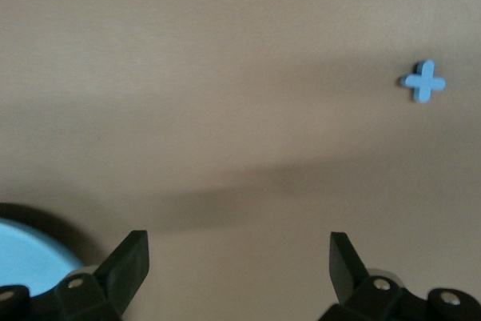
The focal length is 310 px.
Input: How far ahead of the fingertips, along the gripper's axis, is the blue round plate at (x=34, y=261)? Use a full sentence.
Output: To be level with the blue round plate, the gripper must still advance 3.6 inches.
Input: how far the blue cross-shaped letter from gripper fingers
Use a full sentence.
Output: From the end effector fingertips to the blue cross-shaped letter it is 7.0 inches.
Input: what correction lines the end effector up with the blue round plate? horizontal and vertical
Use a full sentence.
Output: Lining up the fingers on the blue round plate means moving them 7.1 inches to the left and 2.2 inches down.
